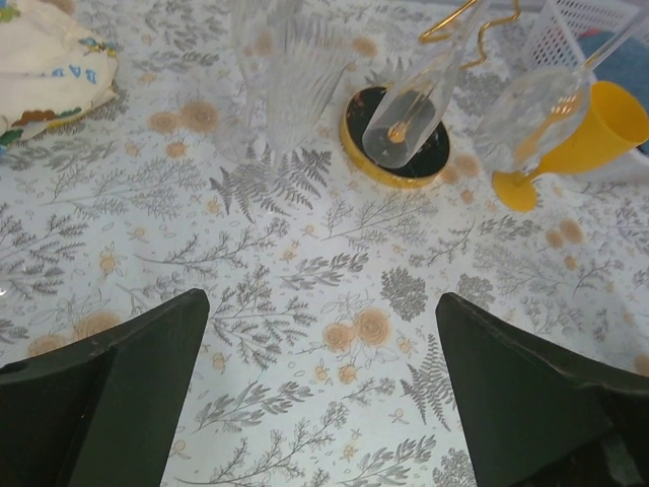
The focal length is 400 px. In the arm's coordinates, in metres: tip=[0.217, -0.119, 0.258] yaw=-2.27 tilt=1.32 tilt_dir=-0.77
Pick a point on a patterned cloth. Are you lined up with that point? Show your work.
Patterned cloth: pixel (320, 385)
Where the gripper would land if lowered vertically: (246, 375)
Error right in the image ~ 0.073 m
Error up in the image ~ -0.006 m
Image right, in the arm's axes = (cos(yaw), sin(yaw)) = (cos(-2.27), sin(-2.27)) = (-0.644, -0.765)
Image up, in the arm's axes = (-sin(yaw), cos(yaw)) = (0.765, -0.644)
Move = error right * image right + error up * image up = 0.073 * (-0.644, -0.765) + (-0.006) * (0.765, -0.644) = (-0.052, -0.052) m
New position = tip + move = (0.217, -0.119) + (-0.052, -0.052) = (0.165, -0.171) m
Distance to move = sqrt((-0.052)**2 + (-0.052)**2) = 0.074 m
Lined up (within 0.02 m)? 0.074 >= 0.02, so no
